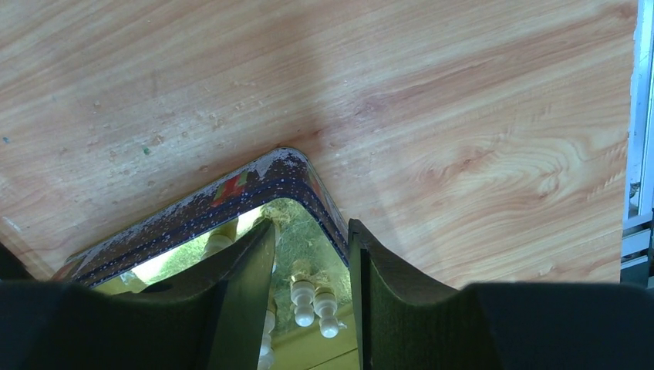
The side offset from the fingertips to the board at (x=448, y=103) works out to 7.4 cm to the right.
The depth of the board is 18.3 cm.
